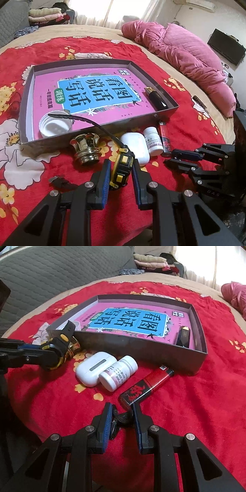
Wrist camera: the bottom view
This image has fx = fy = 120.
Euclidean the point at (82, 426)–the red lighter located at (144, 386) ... 86 millimeters
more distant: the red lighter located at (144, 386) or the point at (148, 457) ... the red lighter located at (144, 386)
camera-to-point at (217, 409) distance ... 103 millimeters
